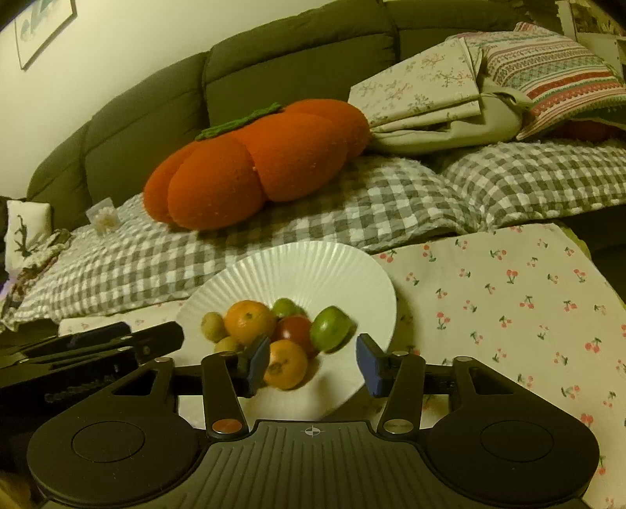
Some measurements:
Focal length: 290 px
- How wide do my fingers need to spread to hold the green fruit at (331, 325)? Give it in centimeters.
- approx. 3.4 centimeters
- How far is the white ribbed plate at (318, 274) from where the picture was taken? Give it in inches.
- approx. 11.2 inches
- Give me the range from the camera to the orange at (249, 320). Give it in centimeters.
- approx. 23.7 centimeters
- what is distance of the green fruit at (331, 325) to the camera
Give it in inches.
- approx. 8.5 inches
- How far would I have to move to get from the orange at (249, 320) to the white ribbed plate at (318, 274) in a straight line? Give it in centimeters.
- approx. 8.4 centimeters
